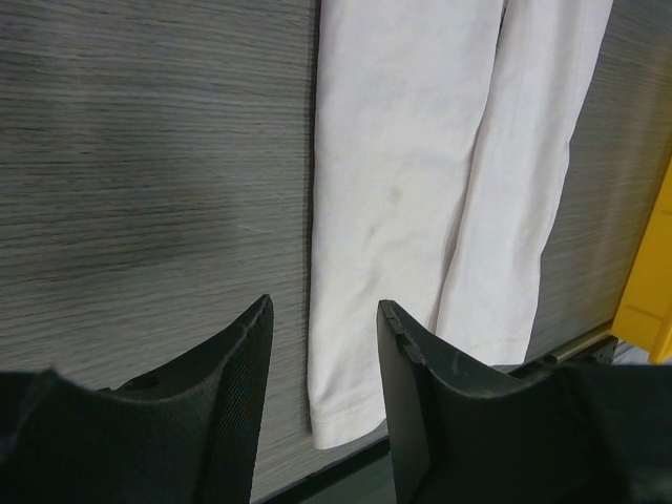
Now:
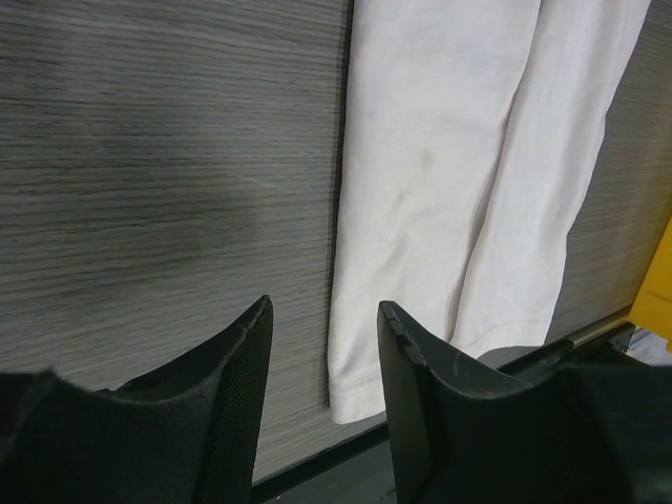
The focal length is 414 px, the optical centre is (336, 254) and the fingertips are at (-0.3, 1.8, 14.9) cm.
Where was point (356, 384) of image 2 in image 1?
[336, 410]
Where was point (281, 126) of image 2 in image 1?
[253, 172]
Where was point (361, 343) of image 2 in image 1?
[340, 369]
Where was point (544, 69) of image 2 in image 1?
[504, 105]
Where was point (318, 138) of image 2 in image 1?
[289, 180]
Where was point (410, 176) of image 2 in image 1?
[380, 211]
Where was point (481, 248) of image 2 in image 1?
[454, 273]
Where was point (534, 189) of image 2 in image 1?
[505, 214]
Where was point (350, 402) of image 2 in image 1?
[331, 428]
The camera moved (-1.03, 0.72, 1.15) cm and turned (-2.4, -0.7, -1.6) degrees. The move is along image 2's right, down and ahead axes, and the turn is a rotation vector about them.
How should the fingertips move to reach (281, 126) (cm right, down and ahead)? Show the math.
Same point in image 1: (253, 172)
Lens distortion: small
Corrected for the turn = (253, 172) rotated by (2.4, 0.7, 1.6) degrees = (260, 152)
Shift in y = 152 - 126 = 26 px
Pixels from centre = 152 - 254 = -102 px
Depth = (focal length · move down - pixels from centre · move ahead) / shift = (414 · 0.72 - (-102) · 1.15) / 26 = (298.08 - (-117.3)) / 26 = 415.38 / 26 = 16.0 cm
Right of the camera = (x - centre x) · depth / focal length = (281 - 336) · 16.0 / 414 = -2.1 cm
Down from the camera = (y - centre y) · depth / focal length = (126 - 254) · 16.0 / 414 = -4.9 cm
Offset = (right, down, depth) - fingertips = (-2.1, -4.9, 16.0) - (-0.3, 1.8, 14.9) = (-1.8, -6.7, 1.1) cm
Is that point where the fingertips would close? no
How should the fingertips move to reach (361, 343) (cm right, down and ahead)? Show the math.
Same point in image 1: (340, 369)
Lens distortion: small
Corrected for the turn = (340, 369) rotated by (2.4, 0.7, 1.6) degrees = (342, 351)
Shift in x = 342 - 361 = -19 px
Pixels from centre = 342 - 336 = 6 px
Depth = (focal length · move right - pixels from centre · move ahead) / shift = (414 · (-1.03) - 6 · 1.15) / (-19) = (-426.42 - 6.9) / (-19) = -433.32 / (-19) = 22.8 cm
Right of the camera = (x - centre x) · depth / focal length = (361 - 336) · 22.8 / 414 = 1.4 cm
Down from the camera = (y - centre y) · depth / focal length = (343 - 254) · 22.8 / 414 = 4.9 cm
Offset = (right, down, depth) - fingertips = (1.4, 4.9, 22.8) - (-0.3, 1.8, 14.9) = (1.7, 3.1, 7.9) cm
Is that point where the fingertips would close? no
